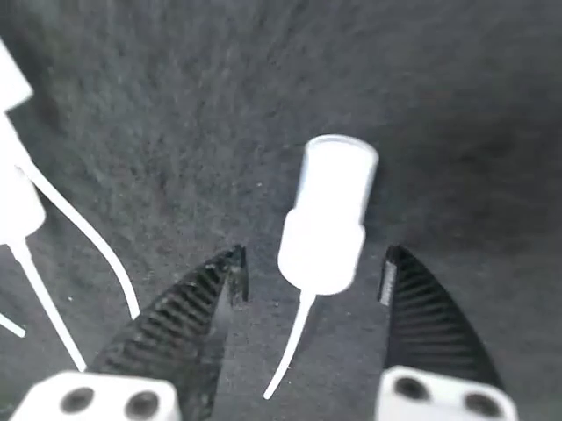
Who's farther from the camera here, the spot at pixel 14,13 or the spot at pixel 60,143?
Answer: The spot at pixel 60,143
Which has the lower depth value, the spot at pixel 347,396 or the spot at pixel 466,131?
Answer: The spot at pixel 466,131
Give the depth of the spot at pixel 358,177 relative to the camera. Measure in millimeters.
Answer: Roughly 97 millimetres
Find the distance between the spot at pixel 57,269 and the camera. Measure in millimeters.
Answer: Roughly 153 millimetres
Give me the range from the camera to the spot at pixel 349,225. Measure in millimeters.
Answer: Roughly 102 millimetres
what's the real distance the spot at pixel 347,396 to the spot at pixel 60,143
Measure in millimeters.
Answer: Roughly 150 millimetres
